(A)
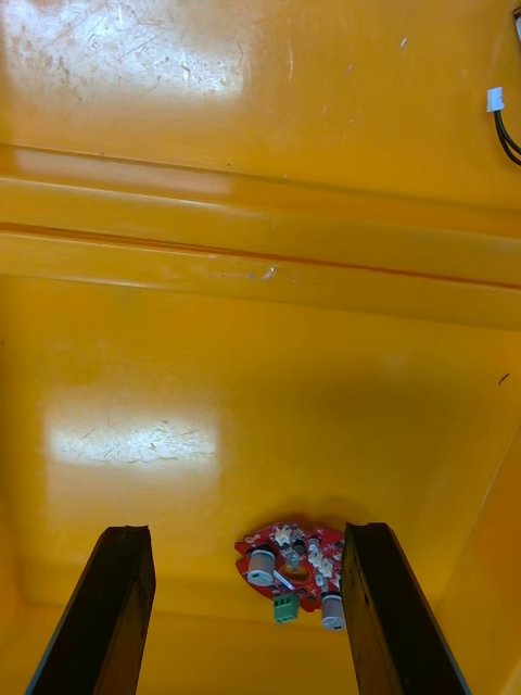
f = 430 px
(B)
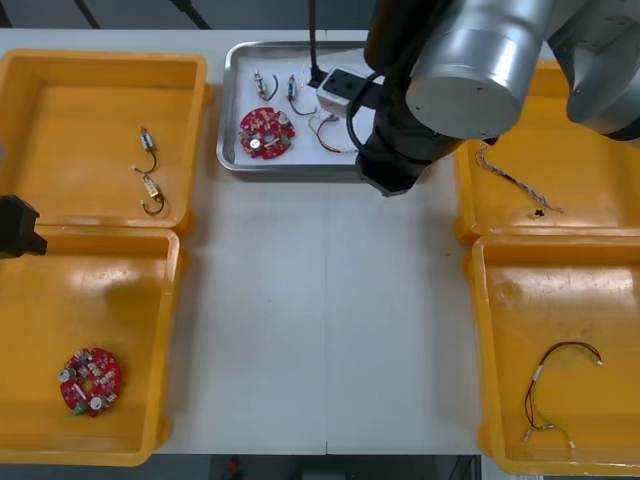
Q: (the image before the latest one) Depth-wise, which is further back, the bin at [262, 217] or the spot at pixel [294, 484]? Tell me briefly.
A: The spot at pixel [294, 484].
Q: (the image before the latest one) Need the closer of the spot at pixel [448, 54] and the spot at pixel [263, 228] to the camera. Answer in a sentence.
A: Pretty sure it's the spot at pixel [263, 228].
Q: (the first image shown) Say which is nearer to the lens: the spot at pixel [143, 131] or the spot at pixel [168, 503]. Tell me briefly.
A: The spot at pixel [143, 131], I think.
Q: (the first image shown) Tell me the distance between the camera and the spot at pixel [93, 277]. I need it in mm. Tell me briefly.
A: Approximately 144 millimetres.
